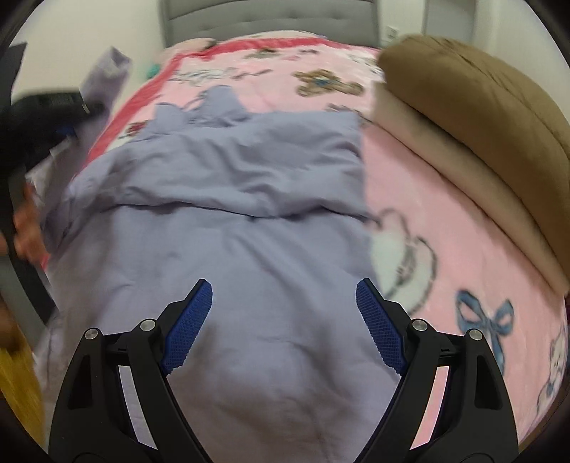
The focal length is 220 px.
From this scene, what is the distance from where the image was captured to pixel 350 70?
583 millimetres

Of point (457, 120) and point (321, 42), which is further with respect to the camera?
point (321, 42)

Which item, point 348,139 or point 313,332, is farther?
point 348,139

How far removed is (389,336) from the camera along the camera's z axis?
72 mm

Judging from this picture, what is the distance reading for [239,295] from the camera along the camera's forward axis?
17.7 cm

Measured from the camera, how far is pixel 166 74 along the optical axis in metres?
0.762

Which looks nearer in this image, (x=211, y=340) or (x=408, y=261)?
(x=211, y=340)

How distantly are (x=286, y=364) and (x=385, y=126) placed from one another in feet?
1.285

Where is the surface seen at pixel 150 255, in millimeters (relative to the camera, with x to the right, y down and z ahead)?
(-142, 31, 204)

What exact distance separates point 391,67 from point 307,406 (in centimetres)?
44.3

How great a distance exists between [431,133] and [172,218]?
1.281ft

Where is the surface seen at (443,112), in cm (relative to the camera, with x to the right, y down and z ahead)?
(23.4, -16.7, 22.4)

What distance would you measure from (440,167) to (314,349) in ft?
1.071

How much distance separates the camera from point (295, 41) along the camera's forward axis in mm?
861

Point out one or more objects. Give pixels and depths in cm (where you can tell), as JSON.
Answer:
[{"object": "pink bed blanket", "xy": [445, 221], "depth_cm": 24.4}, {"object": "brown cushion", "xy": [480, 118]}, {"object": "large lavender garment", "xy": [249, 199], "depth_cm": 26.0}, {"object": "grey padded headboard", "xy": [267, 17]}, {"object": "beige pillow", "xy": [445, 152], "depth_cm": 25.9}]

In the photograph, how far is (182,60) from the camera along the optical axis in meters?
0.834

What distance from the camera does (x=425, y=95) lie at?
231 millimetres

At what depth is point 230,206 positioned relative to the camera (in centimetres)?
25.0
